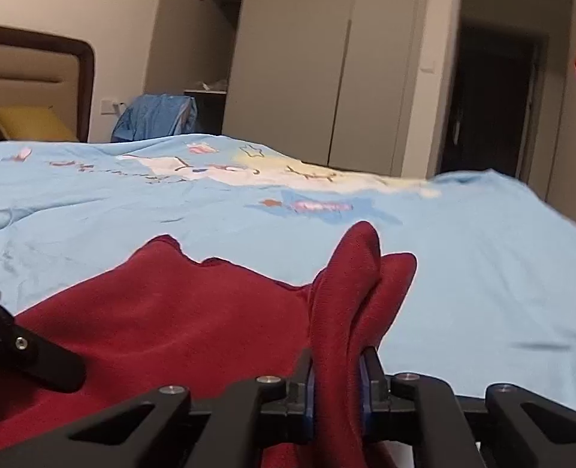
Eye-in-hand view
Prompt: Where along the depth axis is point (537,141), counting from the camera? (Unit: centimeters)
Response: Point (537,141) appears at a camera distance of 342.5 centimeters.

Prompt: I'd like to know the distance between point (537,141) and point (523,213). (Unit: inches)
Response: Point (523,213) lies at a distance from point (537,141) of about 125.3 inches.

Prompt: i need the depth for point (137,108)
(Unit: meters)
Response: From where the picture was taken, point (137,108) is about 2.727 meters away.

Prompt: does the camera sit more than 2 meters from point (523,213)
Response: No.

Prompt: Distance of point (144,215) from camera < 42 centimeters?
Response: No.

